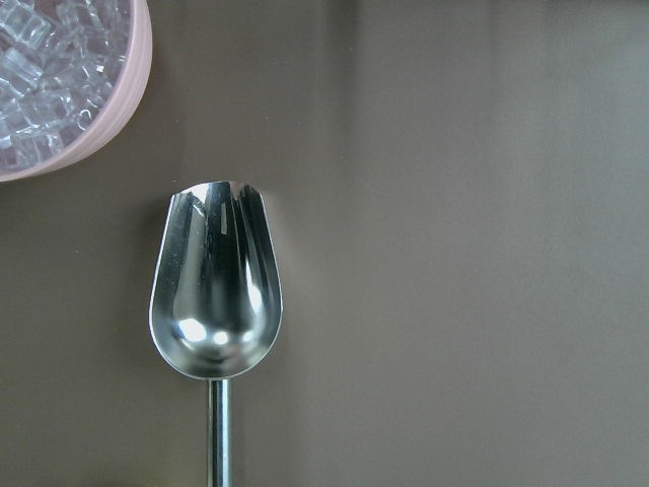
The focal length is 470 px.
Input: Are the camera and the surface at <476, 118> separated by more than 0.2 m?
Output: Yes
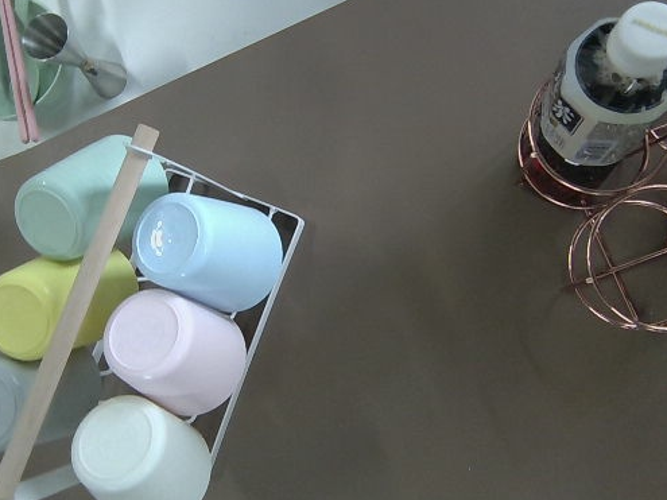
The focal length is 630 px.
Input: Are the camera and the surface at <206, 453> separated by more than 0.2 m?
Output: Yes
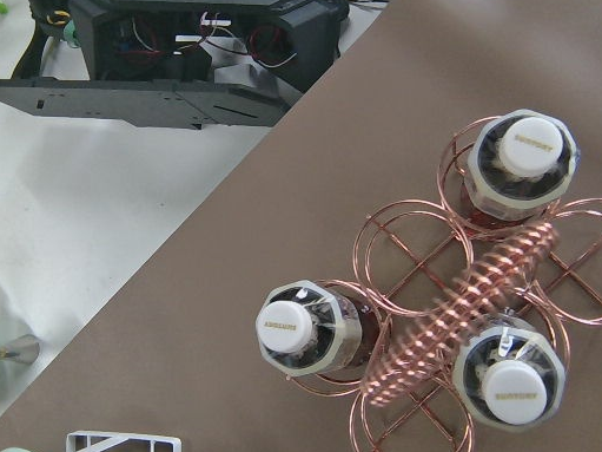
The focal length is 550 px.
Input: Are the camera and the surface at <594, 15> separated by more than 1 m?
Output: No
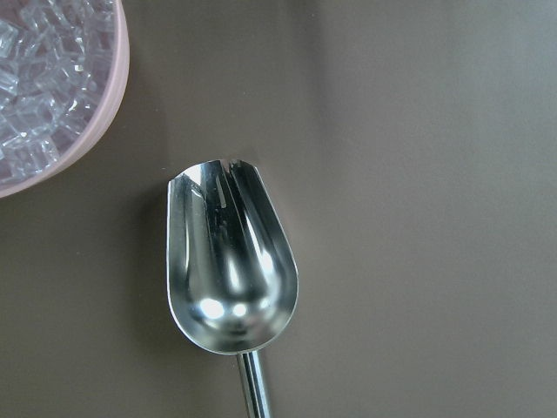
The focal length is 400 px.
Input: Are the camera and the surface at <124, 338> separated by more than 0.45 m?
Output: No
